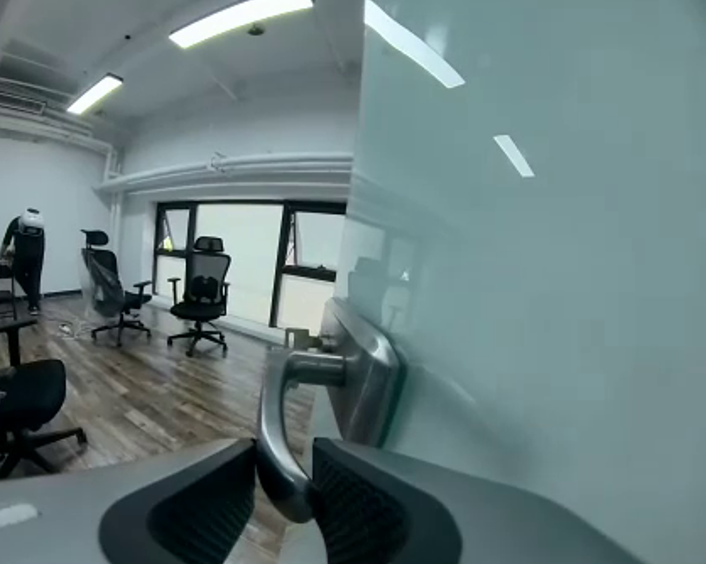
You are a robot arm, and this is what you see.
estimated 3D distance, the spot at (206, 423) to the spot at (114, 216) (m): 4.0
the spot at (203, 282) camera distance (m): 2.3
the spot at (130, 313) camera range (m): 2.0
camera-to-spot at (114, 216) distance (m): 3.0
